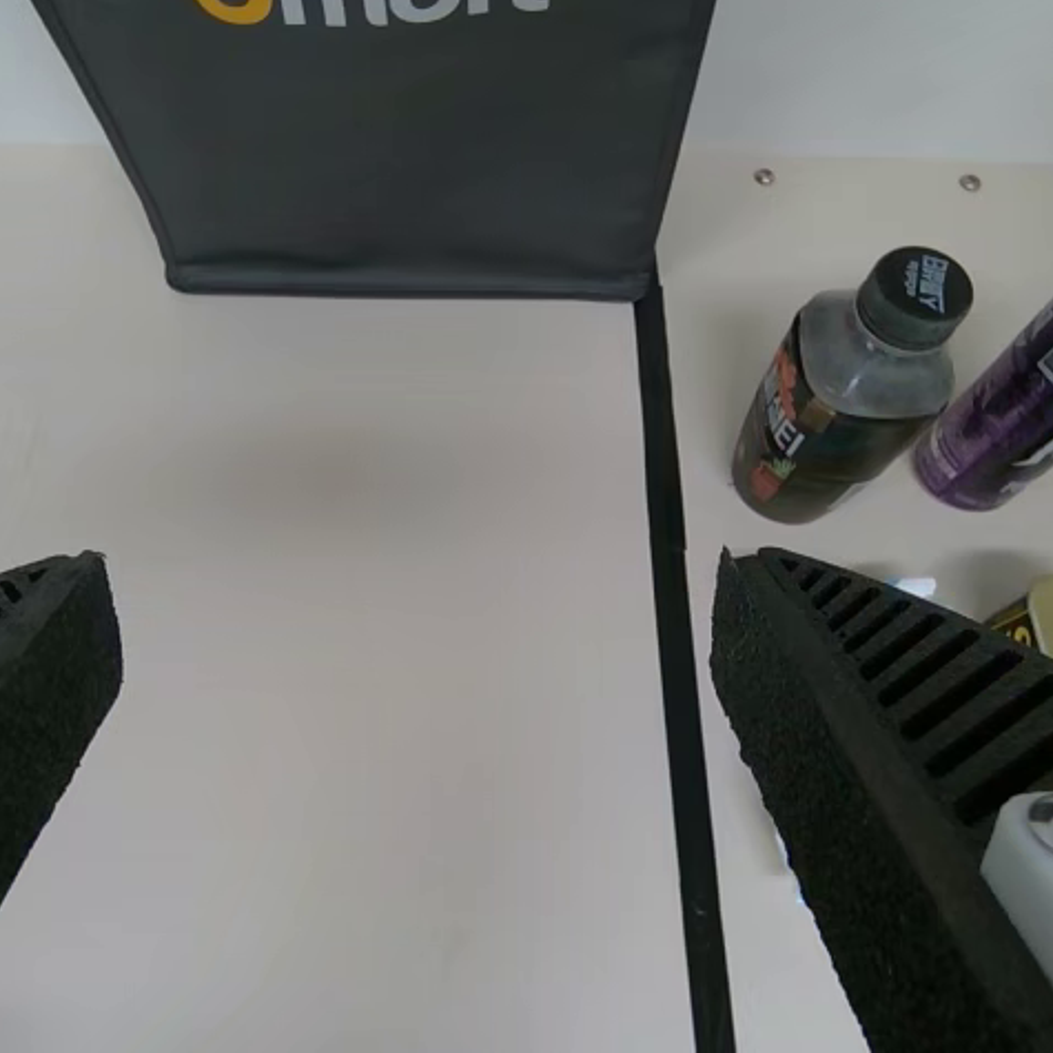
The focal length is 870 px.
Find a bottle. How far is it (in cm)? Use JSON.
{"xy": [859, 377], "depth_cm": 37.1}
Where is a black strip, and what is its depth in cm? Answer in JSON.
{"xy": [710, 998], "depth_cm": 38.6}
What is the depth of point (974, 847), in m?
0.066
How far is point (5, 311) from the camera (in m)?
0.534
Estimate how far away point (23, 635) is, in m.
0.092
